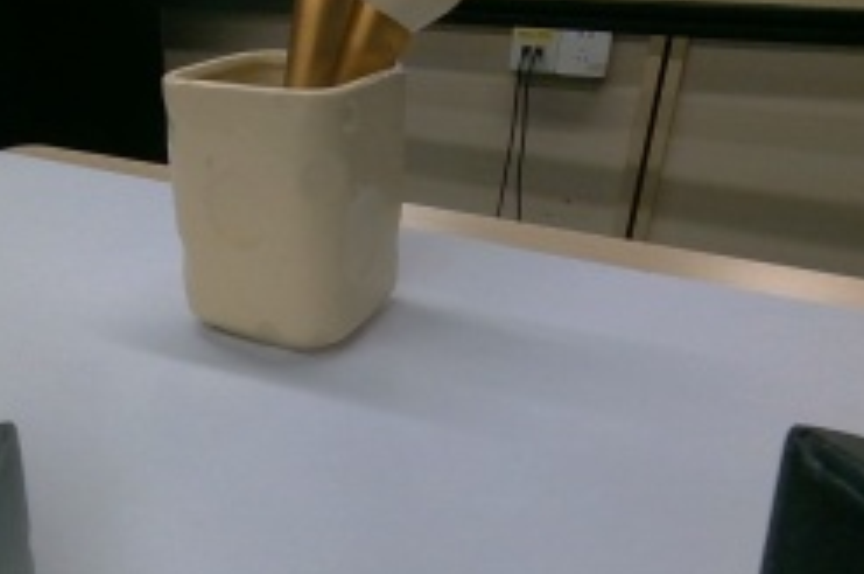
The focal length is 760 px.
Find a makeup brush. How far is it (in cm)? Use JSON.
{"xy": [383, 26], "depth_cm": 29.8}
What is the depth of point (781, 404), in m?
0.291
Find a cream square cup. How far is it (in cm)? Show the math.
Pixel: (285, 155)
Edge pixels: (285, 54), (285, 344)
Apparent size = 344 - 54 = 290 px
Real size ≈ 11.7 cm
Depth = focal length · real size / apparent size = 760 · 11.7 / 290 = 30.7 cm
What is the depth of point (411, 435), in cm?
27.7
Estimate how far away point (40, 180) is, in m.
0.550
